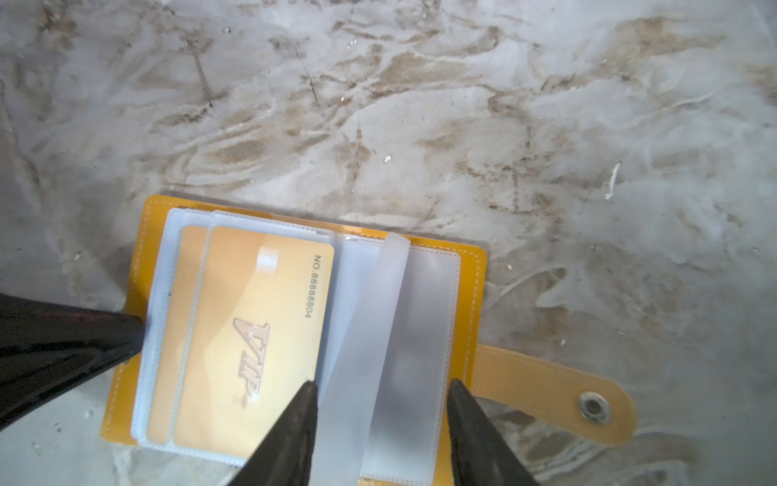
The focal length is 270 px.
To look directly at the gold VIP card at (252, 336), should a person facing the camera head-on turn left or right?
Right.
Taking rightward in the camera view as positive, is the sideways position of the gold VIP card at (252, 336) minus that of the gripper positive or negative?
Negative.
